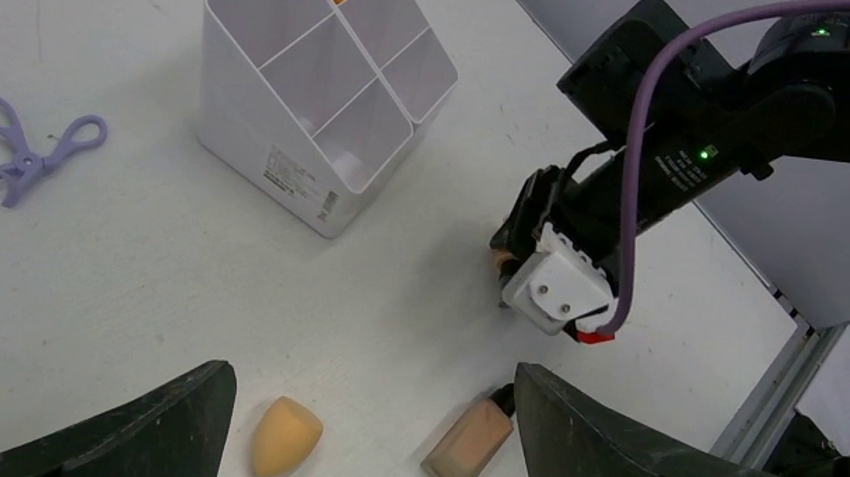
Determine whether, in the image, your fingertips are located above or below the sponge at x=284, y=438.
Above.

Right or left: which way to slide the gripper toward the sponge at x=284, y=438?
Left.

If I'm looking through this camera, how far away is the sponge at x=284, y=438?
~35 centimetres.

